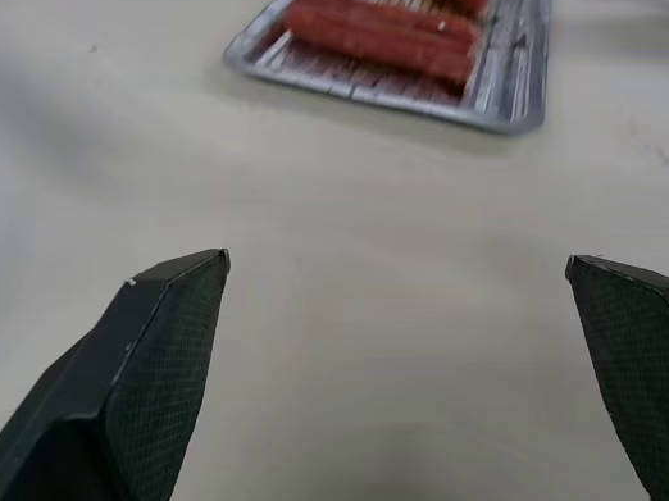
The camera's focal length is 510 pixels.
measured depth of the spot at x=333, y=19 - 23.6cm
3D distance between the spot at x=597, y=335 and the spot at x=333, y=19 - 19.8cm
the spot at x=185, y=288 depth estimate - 8.0cm
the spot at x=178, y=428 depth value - 7.6cm
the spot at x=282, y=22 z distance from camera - 25.2cm
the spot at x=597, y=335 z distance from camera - 8.9cm
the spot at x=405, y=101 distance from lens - 21.4cm
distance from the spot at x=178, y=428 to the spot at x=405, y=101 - 17.3cm
